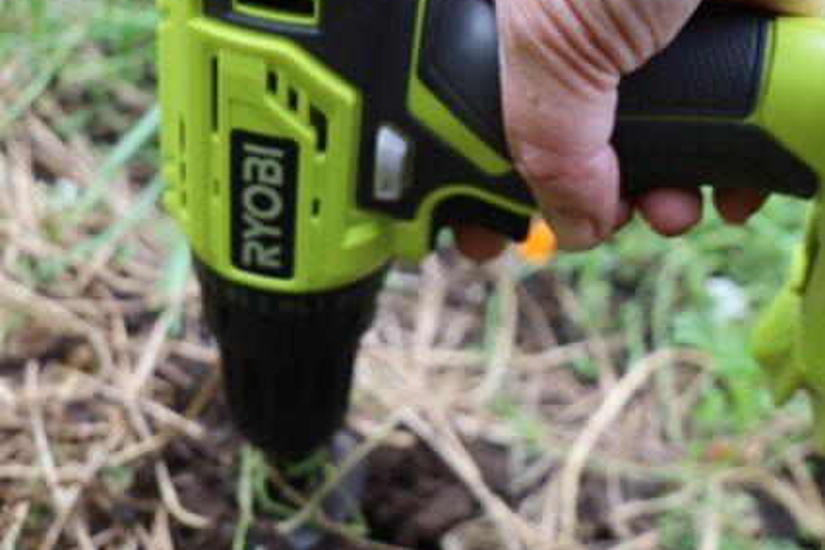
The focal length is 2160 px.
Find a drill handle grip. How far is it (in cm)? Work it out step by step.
Location: (653, 95)
Edge pixels: (425, 30), (812, 171)
Span in pixels = √((812 − 425)² + (171 − 30)²) = 412 px
Actual span ≈ 9.2 cm
Distance from the camera = focal length × actual span / span in pixels = 2160 × 9.2 / 412 = 48.2 cm
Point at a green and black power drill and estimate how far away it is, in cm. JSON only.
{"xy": [736, 97], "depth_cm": 48.2}
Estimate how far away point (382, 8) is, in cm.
47.5
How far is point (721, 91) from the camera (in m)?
0.481
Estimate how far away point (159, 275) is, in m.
0.638
